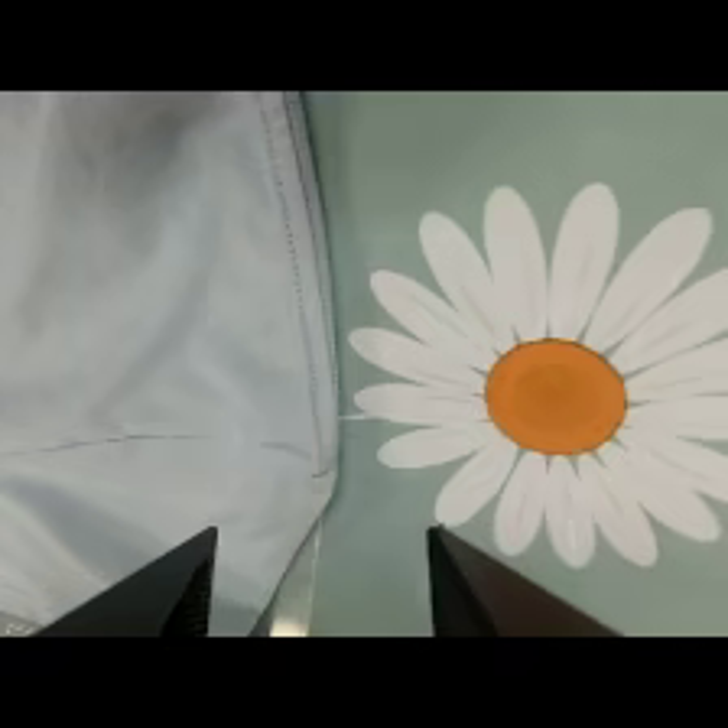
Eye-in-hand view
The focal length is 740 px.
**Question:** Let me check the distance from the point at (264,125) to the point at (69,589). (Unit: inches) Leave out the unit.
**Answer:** 9.2

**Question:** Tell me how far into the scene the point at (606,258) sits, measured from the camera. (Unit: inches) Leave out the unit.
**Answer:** 7.4

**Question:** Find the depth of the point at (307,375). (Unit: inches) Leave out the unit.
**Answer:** 9.2

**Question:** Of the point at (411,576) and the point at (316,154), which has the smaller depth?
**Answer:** point at (316,154)

